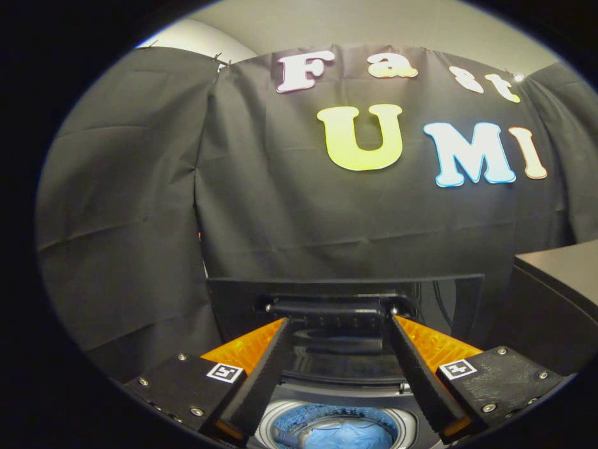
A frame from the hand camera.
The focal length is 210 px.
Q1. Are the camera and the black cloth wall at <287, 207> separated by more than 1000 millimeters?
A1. no

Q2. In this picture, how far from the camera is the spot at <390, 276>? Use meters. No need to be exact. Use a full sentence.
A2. The spot at <390, 276> appears at a camera distance of 0.69 meters.

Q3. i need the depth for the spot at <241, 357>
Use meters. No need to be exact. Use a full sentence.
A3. The spot at <241, 357> sits 0.09 meters from the camera.

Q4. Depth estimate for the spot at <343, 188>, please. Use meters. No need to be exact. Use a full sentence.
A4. The depth of the spot at <343, 188> is 0.73 meters.

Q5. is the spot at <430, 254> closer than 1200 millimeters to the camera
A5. yes

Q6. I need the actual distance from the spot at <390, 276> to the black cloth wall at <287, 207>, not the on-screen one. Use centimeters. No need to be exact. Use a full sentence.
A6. A straight line from the spot at <390, 276> to the black cloth wall at <287, 207> would be 48 centimeters long.

